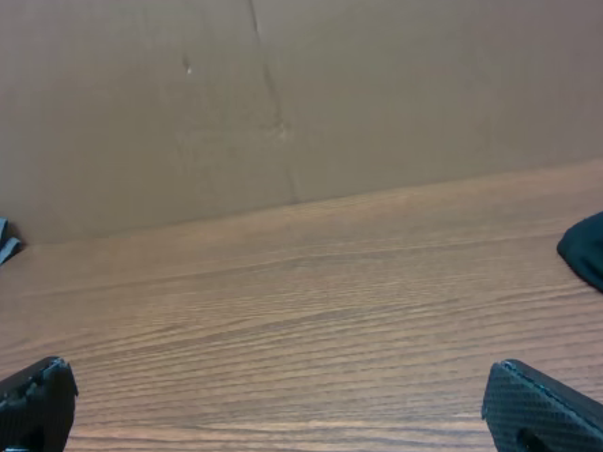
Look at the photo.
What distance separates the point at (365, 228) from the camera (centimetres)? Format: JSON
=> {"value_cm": 53.9}
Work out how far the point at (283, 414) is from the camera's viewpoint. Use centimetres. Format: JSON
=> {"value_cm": 31.9}
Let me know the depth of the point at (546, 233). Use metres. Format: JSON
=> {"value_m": 0.451}
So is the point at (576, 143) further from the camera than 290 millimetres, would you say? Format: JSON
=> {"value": true}
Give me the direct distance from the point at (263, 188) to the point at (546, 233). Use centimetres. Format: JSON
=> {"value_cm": 35.8}
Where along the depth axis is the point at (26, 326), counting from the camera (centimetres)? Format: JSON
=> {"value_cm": 50.1}
